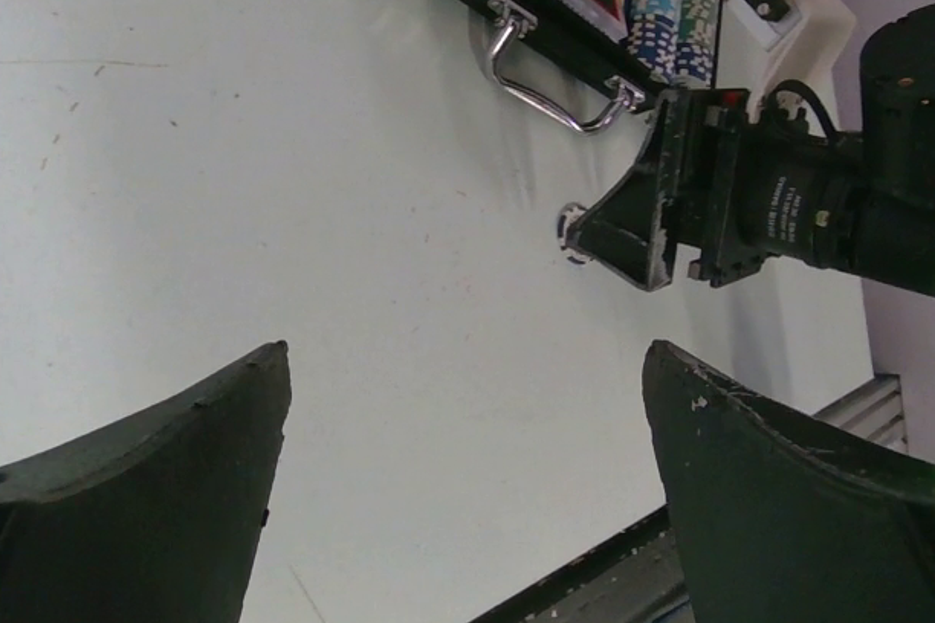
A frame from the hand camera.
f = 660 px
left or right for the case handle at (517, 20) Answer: right
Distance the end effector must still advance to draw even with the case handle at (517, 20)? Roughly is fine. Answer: 0.28 m
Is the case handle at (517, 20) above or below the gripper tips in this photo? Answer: above
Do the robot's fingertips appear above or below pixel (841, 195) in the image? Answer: below
